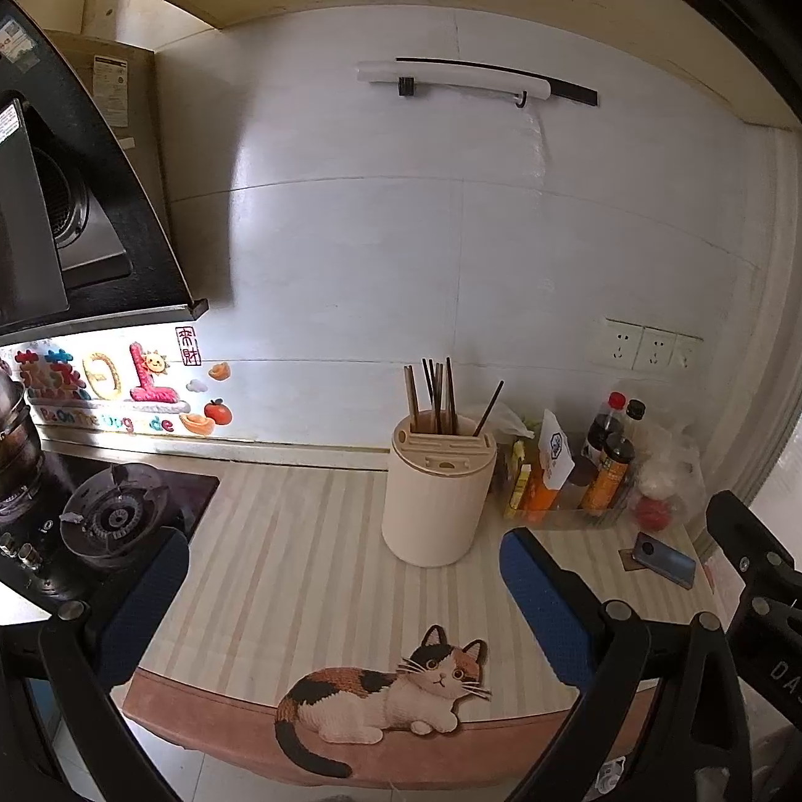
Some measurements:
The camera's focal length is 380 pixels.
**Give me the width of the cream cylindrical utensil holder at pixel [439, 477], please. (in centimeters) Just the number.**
13.2

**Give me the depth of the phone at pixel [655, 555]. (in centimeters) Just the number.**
49.3

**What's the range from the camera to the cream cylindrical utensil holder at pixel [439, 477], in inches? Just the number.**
17.4

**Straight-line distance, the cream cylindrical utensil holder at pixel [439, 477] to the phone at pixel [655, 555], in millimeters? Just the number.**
466

